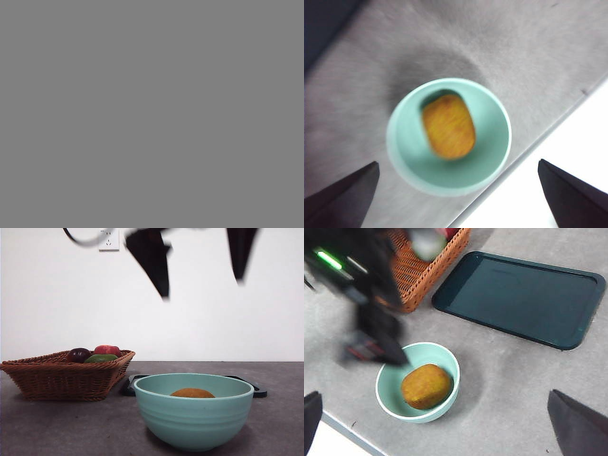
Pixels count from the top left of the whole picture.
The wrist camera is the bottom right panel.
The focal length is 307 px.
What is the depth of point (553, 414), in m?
0.12
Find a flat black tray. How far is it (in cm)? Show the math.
Pixel: (521, 296)
Endpoints: (451, 272), (593, 316)
Apparent span = √((593 - 451)² + (316 - 272)²) = 149 px
Physical span ≈ 27.1 cm
Depth = focal length · physical span / apparent span = 307 · 27.1 / 149 = 55.8 cm
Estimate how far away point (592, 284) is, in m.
0.51
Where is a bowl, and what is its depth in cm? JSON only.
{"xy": [390, 395], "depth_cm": 44.2}
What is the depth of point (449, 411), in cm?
44.1
